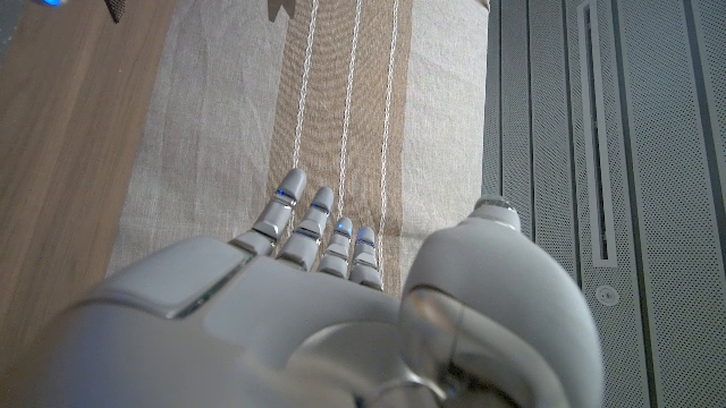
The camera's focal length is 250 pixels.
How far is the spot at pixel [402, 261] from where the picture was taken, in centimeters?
Somewhere near 63.7 cm.

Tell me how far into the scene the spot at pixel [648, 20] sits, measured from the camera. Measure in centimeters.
Maybe 103.0 cm.

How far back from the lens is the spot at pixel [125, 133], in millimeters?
Maybe 420 mm.

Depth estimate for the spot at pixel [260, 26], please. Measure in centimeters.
The depth is 56.5 cm.

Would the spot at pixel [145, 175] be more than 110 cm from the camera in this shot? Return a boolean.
False

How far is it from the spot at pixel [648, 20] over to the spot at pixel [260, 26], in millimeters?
About 1497 mm apart.

